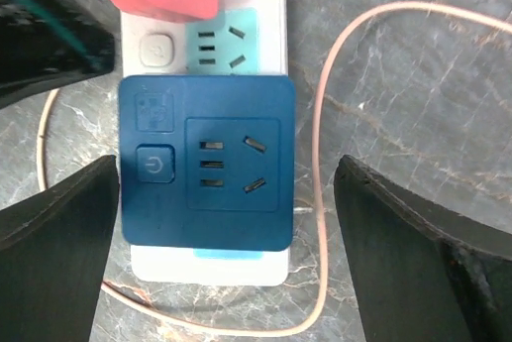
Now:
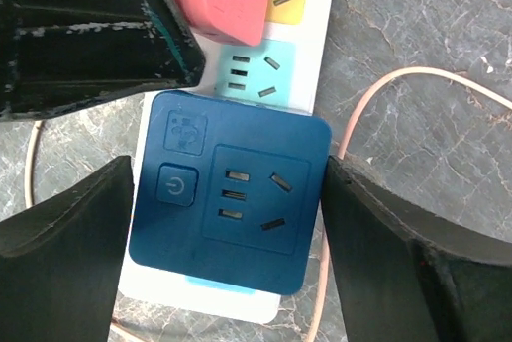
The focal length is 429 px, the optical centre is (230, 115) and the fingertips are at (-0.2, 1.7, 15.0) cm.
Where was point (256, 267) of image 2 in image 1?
[246, 229]
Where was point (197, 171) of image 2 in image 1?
[172, 147]
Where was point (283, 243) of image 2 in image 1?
[267, 201]
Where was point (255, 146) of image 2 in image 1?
[223, 113]
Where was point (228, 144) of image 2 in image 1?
[197, 116]
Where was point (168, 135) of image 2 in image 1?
[139, 117]
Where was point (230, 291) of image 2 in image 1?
[239, 259]
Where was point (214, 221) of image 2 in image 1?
[198, 192]
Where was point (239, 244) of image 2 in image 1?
[225, 210]
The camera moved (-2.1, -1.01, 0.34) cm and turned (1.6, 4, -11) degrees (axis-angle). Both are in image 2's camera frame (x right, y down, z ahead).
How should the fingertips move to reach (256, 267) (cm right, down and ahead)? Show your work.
Match in image 1: (246, 229)
Lens distortion: small
Without the rotation = (246, 229) rotated by (-1.6, -4, 11) degrees = (193, 240)
Shift in x = 193 − 256 = -63 px
Pixels from centre = 193 − 230 = -37 px
Depth = (focal length × move right − pixels from centre × move ahead) ÷ shift = (429 × (-2.1) − (-37) × 0.34) ÷ (-63) = (-900.9 − (-12.58)) ÷ (-63) = -888.32 ÷ (-63) = 14.1 cm
Right of the camera = (x − centre x) × depth ÷ focal length = (256 − 230) × 14.1 ÷ 429 = 0.9 cm
Down from the camera = (y − centre y) × depth ÷ focal length = (267 − 115) × 14.1 ÷ 429 = 5.0 cm
From the fingertips = (right, down, depth) − fingertips = (0.9, 5.0, 14.1) − (-0.2, 1.7, 15.0) = (1.1, 3.3, -0.9) cm
If I closed now, would that point be between the fingertips? maybe
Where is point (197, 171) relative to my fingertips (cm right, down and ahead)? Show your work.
Match in image 1: (172, 147)
Lens distortion: small
Without the rotation = (172, 147) rotated by (-1.6, -4, 11) degrees = (135, 145)
Shift in x = 135 − 197 = -62 px
Pixels from centre = 135 − 230 = -95 px
Depth = (focal length × move right − pixels from centre × move ahead) ÷ shift = (429 × (-2.1) − (-95) × 0.34) ÷ (-62) = (-900.9 − (-32.3)) ÷ (-62) = -868.6 ÷ (-62) = 14.0 cm
Right of the camera = (x − centre x) × depth ÷ focal length = (197 − 230) × 14.0 ÷ 429 = -1.1 cm
Down from the camera = (y − centre y) × depth ÷ focal length = (171 − 115) × 14.0 ÷ 429 = 1.8 cm
From the fingertips = (right, down, depth) − fingertips = (-1.1, 1.8, 14.0) − (-0.2, 1.7, 15.0) = (-0.9, 0.1, -1.0) cm
If I closed now, would that point be between the fingertips? yes
